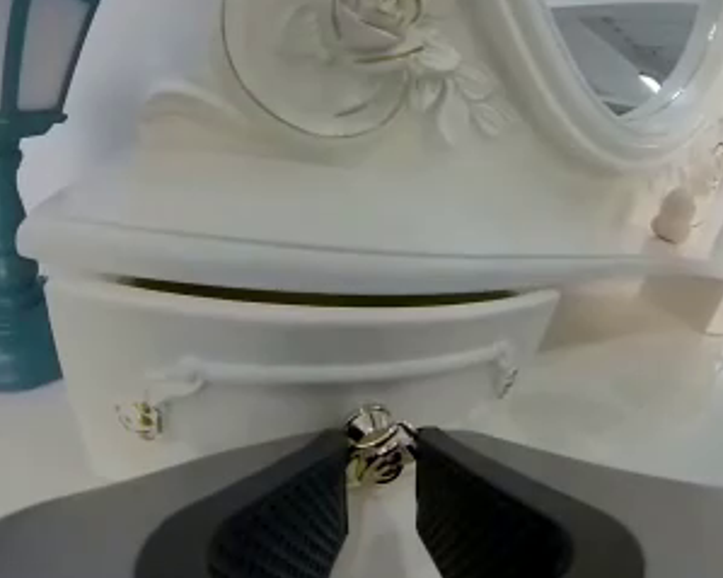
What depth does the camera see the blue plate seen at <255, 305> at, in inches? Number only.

no blue plate in this image

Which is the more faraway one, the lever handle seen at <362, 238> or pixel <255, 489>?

no lever handle visible

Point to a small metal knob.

<378, 451>

